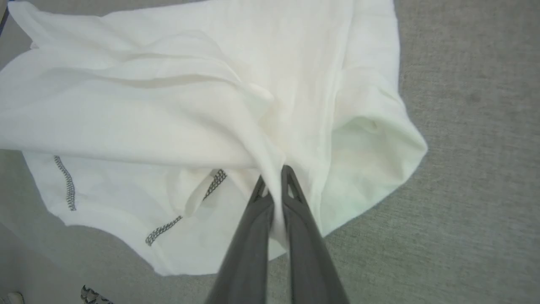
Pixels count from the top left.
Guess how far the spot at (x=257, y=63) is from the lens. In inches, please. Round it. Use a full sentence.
The range from the camera to the spot at (x=257, y=63) is 5 inches.
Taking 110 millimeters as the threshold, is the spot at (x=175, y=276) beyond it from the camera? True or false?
True
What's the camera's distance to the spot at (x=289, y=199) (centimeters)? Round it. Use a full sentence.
The estimated depth of the spot at (x=289, y=199) from the camera is 8 centimeters.
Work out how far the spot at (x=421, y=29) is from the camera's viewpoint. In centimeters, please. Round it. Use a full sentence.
From the viewpoint of this photo, the spot at (x=421, y=29) is 11 centimeters away.
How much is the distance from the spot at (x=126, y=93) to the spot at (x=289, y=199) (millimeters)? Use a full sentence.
Measured in 3D, the distance from the spot at (x=126, y=93) to the spot at (x=289, y=199) is 137 millimeters.
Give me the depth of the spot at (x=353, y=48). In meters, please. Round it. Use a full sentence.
The spot at (x=353, y=48) lies at roughly 0.11 meters from the camera.
